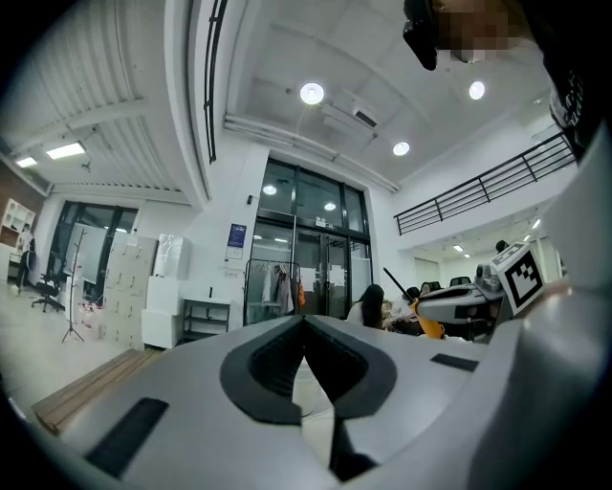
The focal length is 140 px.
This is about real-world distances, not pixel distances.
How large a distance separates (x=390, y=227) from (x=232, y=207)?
187.74 inches

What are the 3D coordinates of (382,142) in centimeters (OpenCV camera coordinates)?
(252.5, -327.3, 363.5)

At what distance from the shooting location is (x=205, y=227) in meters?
2.310

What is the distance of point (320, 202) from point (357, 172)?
1.786 metres

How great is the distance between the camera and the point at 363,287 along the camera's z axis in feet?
12.401

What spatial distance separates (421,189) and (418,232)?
1514 millimetres

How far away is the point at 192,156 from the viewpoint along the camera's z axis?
1.385 meters

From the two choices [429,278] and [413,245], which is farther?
[429,278]

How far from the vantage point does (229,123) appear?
2.682 m

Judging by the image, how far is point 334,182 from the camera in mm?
4358

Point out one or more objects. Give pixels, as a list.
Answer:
- held screwdriver [426, 327]

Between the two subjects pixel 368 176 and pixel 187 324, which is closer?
pixel 187 324

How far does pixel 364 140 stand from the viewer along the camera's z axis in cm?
369.6

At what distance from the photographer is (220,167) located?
2.671 m

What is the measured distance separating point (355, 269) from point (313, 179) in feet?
9.408

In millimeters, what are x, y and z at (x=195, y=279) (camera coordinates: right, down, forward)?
(-1759, 566, 2051)

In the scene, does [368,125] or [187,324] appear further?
[368,125]

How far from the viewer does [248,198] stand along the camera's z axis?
271.2 centimetres
